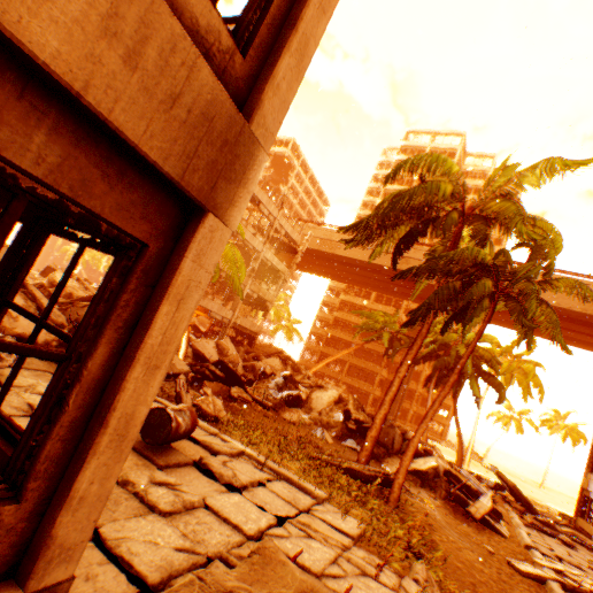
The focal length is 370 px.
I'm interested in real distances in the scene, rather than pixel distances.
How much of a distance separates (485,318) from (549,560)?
873 cm

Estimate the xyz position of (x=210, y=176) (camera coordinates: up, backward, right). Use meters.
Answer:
(0.77, -2.33, -0.55)

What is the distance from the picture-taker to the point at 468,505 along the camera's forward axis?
1494cm

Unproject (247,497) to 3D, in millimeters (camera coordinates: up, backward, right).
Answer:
(-2984, -5537, -735)

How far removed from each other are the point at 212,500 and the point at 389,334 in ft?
98.9

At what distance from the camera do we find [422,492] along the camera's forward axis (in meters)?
14.2

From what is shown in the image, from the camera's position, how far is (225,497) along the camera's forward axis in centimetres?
512

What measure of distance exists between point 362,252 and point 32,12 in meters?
41.8

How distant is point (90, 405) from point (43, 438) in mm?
275

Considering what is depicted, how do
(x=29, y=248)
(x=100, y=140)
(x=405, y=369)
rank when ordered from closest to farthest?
(x=100, y=140) → (x=29, y=248) → (x=405, y=369)

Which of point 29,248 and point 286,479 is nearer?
point 29,248

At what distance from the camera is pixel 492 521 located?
14752 millimetres

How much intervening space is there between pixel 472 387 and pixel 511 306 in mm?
19728

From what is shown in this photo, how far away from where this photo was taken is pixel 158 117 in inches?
74.7

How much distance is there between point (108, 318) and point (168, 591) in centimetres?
178

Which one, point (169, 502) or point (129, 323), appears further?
point (169, 502)

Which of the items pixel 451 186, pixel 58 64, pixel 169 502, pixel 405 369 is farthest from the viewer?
pixel 405 369

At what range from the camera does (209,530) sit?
4.20 meters

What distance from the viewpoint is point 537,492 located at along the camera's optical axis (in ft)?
141

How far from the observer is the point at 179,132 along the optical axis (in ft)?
6.69

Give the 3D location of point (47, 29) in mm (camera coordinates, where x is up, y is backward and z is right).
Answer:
(1044, -1387, -972)

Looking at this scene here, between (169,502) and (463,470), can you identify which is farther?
(463,470)

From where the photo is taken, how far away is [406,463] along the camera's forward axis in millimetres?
10936
